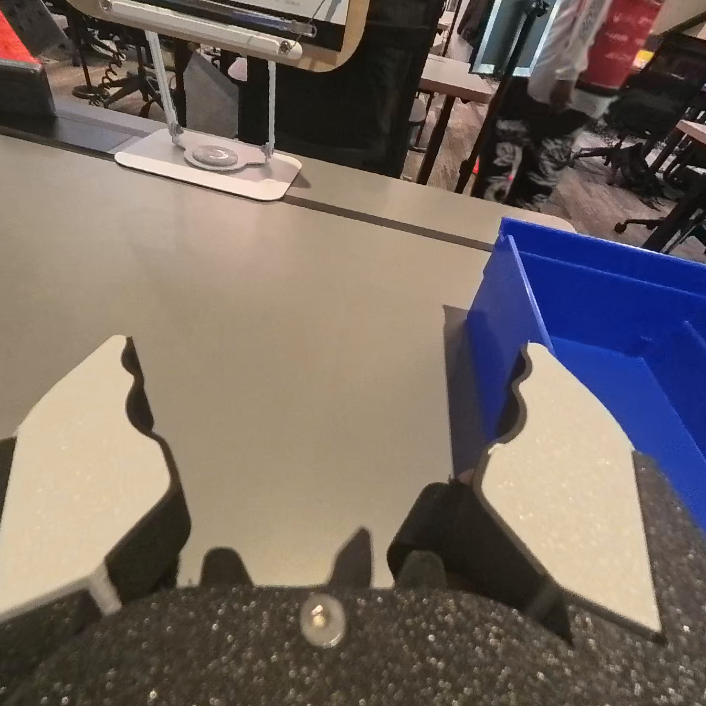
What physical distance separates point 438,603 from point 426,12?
116.4 cm

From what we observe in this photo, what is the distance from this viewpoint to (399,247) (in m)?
0.48

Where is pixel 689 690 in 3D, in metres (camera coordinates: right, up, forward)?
(0.041, -0.041, 0.050)

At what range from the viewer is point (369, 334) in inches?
13.86

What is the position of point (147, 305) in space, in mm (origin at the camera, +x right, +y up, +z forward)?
(-176, 41, 314)

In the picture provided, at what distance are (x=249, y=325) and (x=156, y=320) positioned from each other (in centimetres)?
7.5

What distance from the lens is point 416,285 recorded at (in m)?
0.43

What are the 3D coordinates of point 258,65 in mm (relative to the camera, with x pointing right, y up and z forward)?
(-260, 785, 1030)

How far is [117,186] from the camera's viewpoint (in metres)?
0.43

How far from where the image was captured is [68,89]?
2660mm

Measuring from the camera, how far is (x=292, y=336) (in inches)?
12.93

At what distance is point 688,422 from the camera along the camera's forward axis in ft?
1.16

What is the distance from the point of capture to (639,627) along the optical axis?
56mm

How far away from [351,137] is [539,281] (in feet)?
3.06

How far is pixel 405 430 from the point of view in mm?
287

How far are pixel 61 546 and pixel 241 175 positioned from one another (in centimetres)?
54.9
